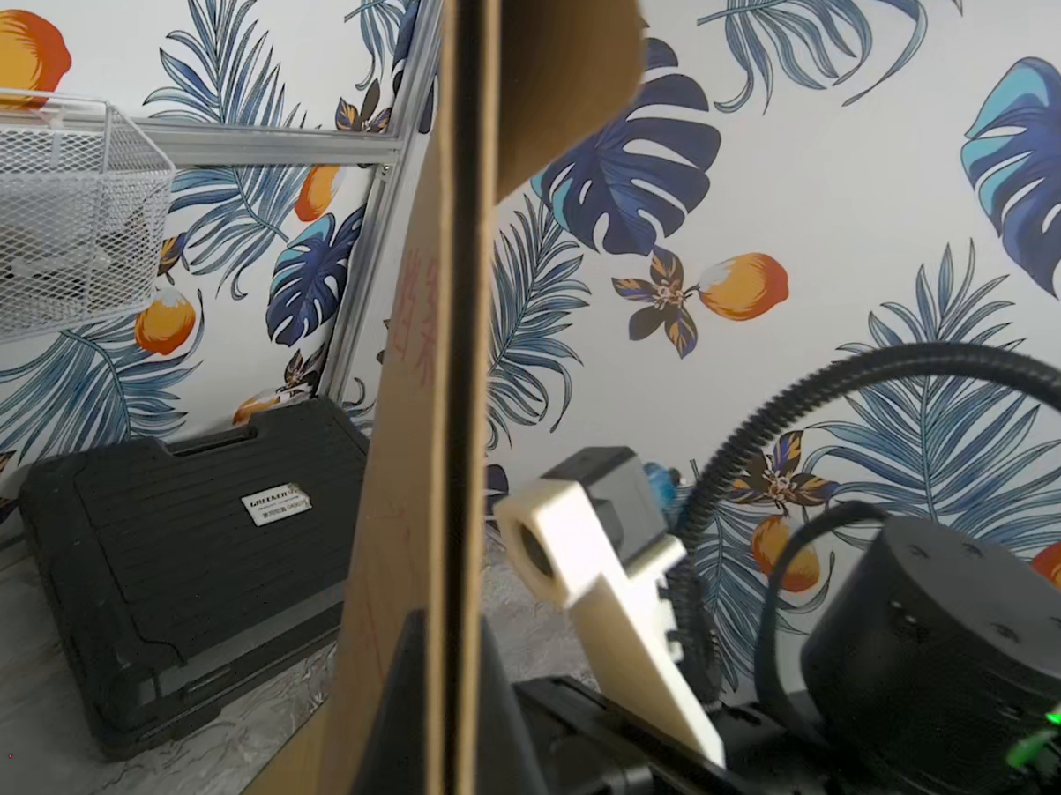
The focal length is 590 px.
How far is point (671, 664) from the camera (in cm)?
18.0
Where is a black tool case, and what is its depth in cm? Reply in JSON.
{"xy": [191, 540], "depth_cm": 56.7}
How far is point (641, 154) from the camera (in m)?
0.707
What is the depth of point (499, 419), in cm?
88.3
